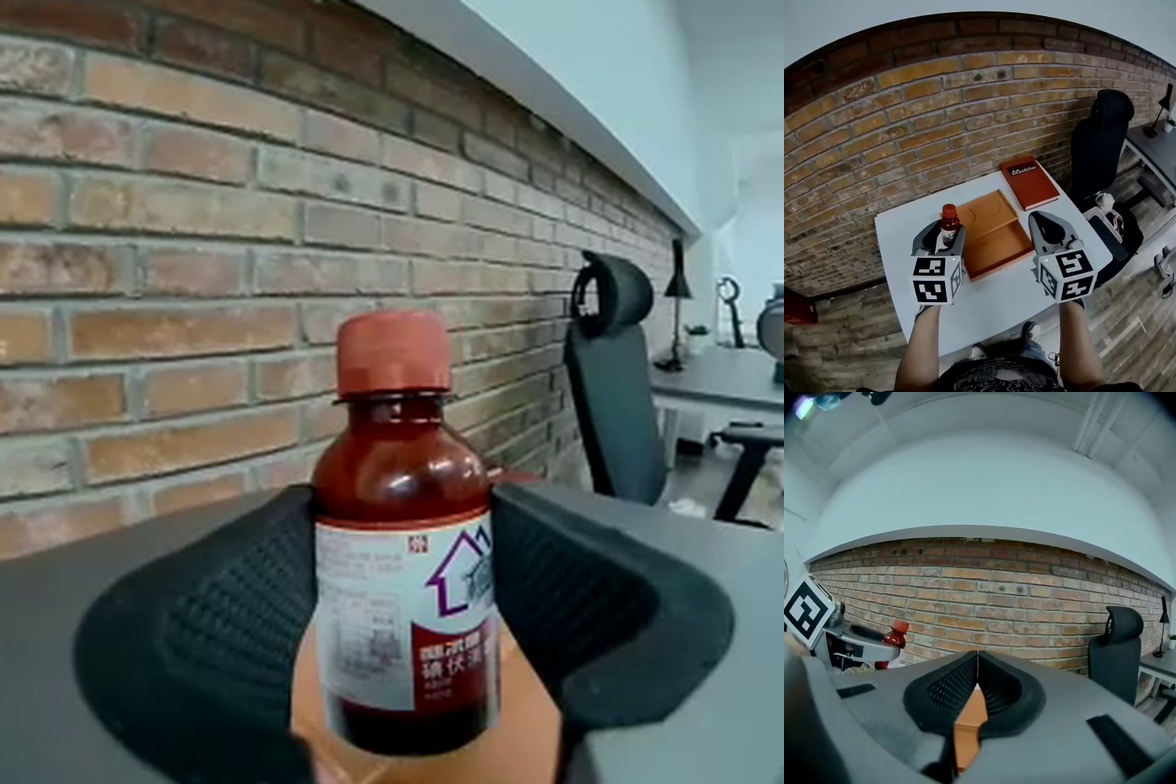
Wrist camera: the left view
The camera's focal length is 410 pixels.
Looking at the point at column 428, row 252 and the bottle at column 404, row 545, the one further back is the point at column 428, row 252.
The camera's distance to the point at column 224, row 365 comes out to 401 millimetres.
From where the picture was taken, the point at column 578, row 34 is about 545 millimetres away.
The camera is separated from the point at column 339, row 200 by 445 millimetres.
Relative to the camera, the point at column 404, row 545 sits at a depth of 90 millimetres.
Seen from the camera, the point at column 382, row 77 lies at a depth of 439 millimetres.
